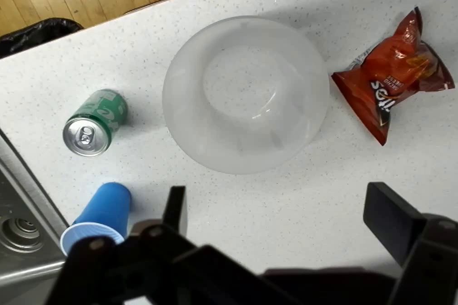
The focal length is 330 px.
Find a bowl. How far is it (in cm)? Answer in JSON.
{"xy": [238, 147], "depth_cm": 49.2}
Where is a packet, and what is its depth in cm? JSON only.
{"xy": [396, 74], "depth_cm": 42.3}
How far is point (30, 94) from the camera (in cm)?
48.5
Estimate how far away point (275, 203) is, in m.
0.59
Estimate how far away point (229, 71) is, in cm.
47.1
